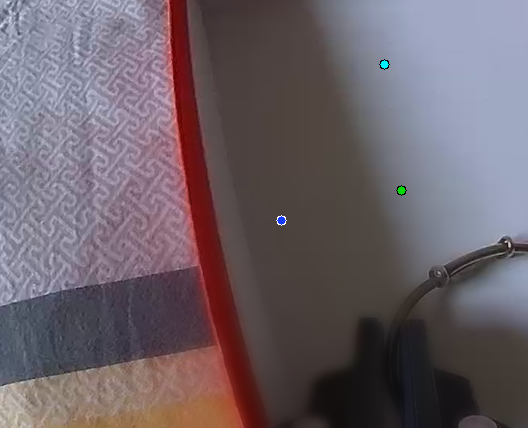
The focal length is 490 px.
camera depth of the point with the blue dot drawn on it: 14.3 centimetres
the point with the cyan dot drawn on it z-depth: 16.0 centimetres
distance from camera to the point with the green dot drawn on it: 14.1 centimetres
